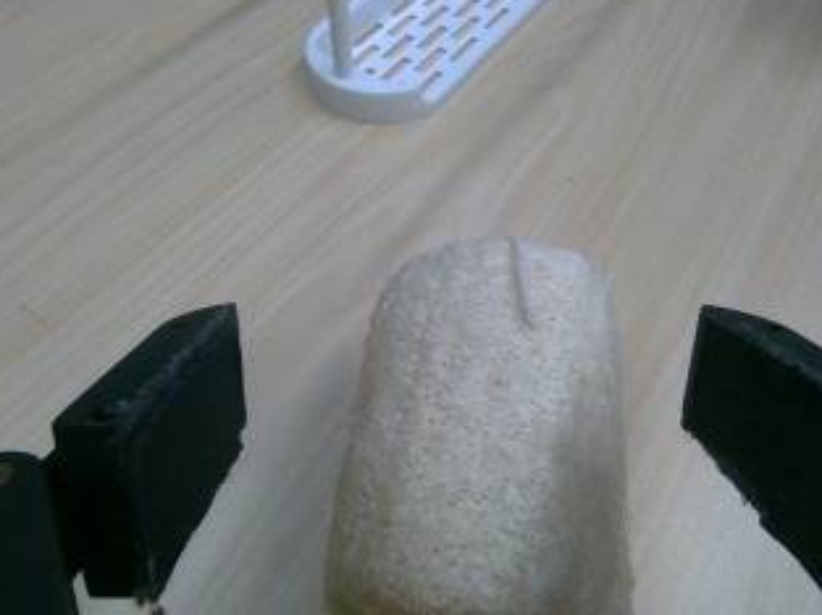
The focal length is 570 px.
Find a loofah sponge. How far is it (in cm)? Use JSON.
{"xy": [481, 516], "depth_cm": 9.8}
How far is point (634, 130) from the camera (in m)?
0.245
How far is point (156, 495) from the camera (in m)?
0.067
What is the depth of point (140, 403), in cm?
6.7
